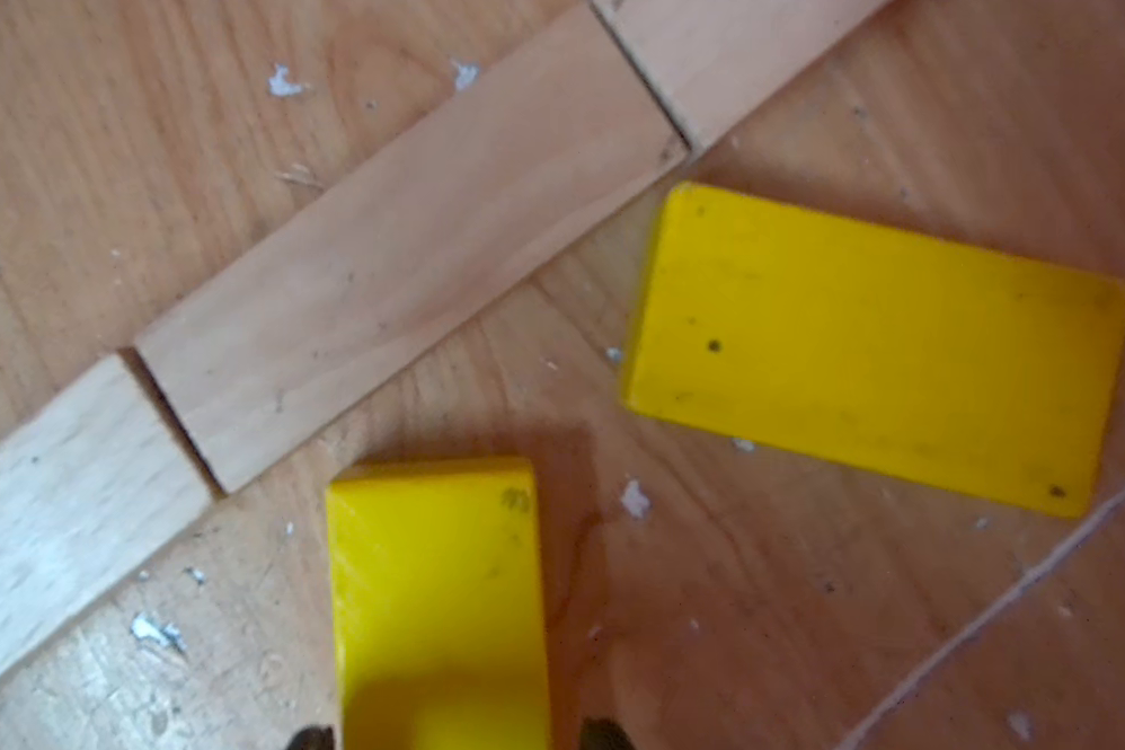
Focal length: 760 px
With pixel columns counted from the left edge, is the centre column minus the yellow block @ (831, 337)'s column positive or negative? Answer in JSON.
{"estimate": "negative"}
Pushed sideways the short way to the frame's border, which border does the yellow block @ (831, 337) hit, left or right? Answer in JSON.
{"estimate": "right"}
